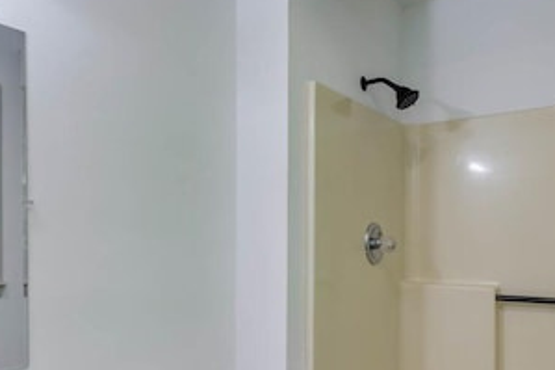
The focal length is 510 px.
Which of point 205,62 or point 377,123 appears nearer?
point 205,62

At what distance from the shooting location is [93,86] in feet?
4.54

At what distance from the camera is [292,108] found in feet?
5.81

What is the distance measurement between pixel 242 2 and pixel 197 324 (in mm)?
1134

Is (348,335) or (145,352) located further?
(348,335)

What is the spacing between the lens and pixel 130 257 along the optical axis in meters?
1.43

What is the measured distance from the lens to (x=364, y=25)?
2.27 metres

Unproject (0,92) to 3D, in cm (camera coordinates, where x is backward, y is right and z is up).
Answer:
(-118, -65, 21)

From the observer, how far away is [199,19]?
1757 mm

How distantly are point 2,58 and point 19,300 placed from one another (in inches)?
22.2

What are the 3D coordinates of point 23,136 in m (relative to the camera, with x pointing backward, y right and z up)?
(-1.20, -0.61, 0.11)

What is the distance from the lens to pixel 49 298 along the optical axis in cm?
121

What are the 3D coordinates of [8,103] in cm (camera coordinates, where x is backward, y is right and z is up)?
(-119, -63, 19)

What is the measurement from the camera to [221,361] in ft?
5.61

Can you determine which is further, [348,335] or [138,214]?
[348,335]

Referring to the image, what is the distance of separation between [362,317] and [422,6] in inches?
58.9

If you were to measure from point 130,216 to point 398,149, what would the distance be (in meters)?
1.42

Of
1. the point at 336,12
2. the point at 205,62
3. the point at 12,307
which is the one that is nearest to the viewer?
the point at 12,307

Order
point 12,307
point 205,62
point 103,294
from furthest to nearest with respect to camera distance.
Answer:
point 205,62, point 103,294, point 12,307

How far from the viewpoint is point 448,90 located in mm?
2470

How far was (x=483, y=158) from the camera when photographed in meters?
2.35

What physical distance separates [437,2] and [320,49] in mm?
914

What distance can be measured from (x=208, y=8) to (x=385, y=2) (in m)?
0.98
